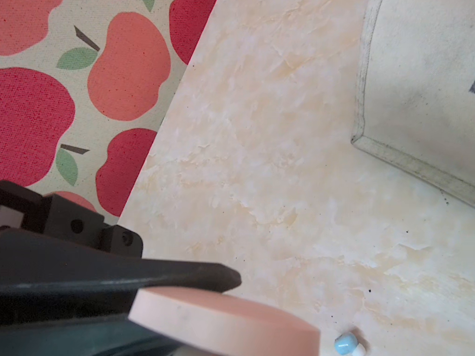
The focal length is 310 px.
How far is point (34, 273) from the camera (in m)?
0.097
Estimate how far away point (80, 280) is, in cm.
9.5
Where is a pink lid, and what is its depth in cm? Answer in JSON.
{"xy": [223, 324], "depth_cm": 7.3}
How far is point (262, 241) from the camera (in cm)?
38.2
